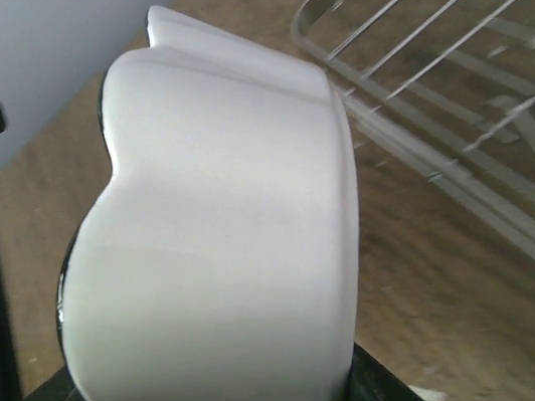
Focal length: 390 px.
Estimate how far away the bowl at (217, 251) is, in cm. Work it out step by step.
Physical size ~ 4.8 cm
Opposite edges: (78, 229), (358, 229)
Size in the image = 358 - 78 = 280 px
Distance from the camera = focal length * physical size / size in the image = 390 * 4.8 / 280 = 6.7 cm
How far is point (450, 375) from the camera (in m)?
0.198
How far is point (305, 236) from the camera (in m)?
0.065
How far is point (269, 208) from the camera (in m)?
0.066
